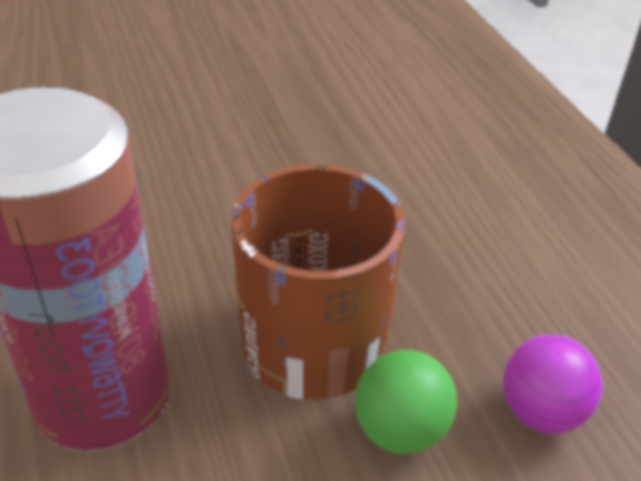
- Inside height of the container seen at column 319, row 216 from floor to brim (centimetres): 7.2 cm
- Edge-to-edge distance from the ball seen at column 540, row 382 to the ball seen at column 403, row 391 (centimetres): 2.2 cm
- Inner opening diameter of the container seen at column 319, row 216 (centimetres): 6.0 cm
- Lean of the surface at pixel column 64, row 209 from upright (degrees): 0°
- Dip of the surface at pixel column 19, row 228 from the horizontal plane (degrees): 90°
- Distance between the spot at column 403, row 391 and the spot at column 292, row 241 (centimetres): 9.4 cm
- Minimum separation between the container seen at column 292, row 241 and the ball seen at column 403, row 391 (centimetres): 0.7 cm
